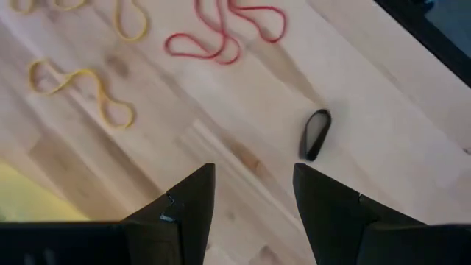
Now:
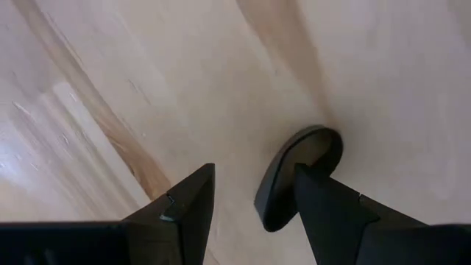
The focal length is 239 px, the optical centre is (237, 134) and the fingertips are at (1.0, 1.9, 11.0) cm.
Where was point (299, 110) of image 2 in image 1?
[305, 103]
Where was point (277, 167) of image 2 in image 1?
[303, 132]
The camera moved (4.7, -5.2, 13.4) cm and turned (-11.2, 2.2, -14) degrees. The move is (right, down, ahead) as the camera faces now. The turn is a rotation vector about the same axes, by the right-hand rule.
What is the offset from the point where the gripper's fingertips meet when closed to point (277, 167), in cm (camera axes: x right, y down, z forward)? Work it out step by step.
Same point in image 1: (303, 132)
Lens distortion: small
Without the rotation = (303, 132) rotated by (11.2, -2.2, 14) degrees = (298, 101)
Parallax in y = 101 − 167 = -66 px
Pixels from centre = 101 − 134 = -33 px
Depth = (focal length × move down − pixels from centre × move ahead) ÷ parallax = (239 × (-5.2) − (-33) × 13.4) ÷ (-66) = (-1242.8 − (-442.2)) ÷ (-66) = -800.6 ÷ (-66) = 12.1 cm
Right of the camera = (x − centre x) × depth ÷ focal length = (277 − 237) × 12.1 ÷ 239 = 2.0 cm
Down from the camera = (y − centre y) × depth ÷ focal length = (167 − 134) × 12.1 ÷ 239 = 1.7 cm
From the fingertips = (right, down, depth) − fingertips = (2.0, 1.7, 12.1) − (1.0, 1.9, 11.0) = (1.0, -0.2, 1.1) cm
If I closed now, would that point be between the fingertips? maybe
